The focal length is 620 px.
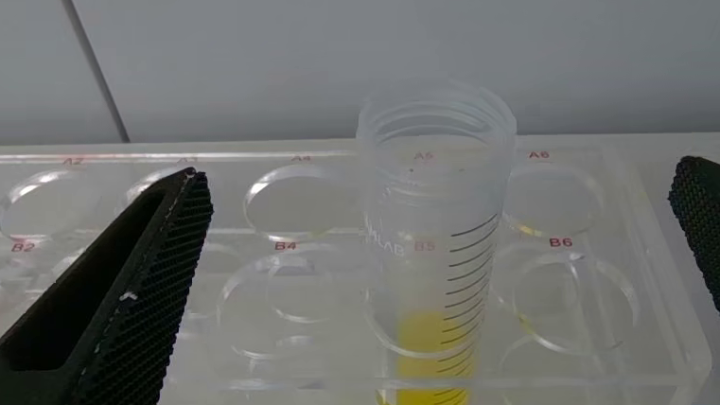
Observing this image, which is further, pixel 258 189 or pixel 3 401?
pixel 258 189

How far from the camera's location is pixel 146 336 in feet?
0.303

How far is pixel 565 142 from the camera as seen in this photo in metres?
0.306

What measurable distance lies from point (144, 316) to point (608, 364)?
0.519 ft

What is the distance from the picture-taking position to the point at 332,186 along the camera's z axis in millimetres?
213

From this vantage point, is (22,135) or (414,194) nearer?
(414,194)

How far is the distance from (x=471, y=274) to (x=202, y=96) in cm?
22.7

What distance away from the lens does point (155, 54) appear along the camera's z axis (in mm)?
302

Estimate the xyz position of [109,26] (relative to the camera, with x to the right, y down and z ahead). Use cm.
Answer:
(-11.7, -8.2, 29.4)

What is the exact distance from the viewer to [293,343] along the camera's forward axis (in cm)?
21.3

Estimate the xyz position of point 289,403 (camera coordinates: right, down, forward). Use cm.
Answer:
(-2.3, 6.6, 20.3)

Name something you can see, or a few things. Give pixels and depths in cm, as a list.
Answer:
- yellow tube (437, 265): 12.2 cm

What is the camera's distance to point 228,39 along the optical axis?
296mm

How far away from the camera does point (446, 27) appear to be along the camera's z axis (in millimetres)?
286

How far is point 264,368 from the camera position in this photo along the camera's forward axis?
21.0cm

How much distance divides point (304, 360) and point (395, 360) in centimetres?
6.9

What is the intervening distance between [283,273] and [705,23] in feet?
0.741

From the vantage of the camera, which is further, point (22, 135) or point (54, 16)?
point (22, 135)
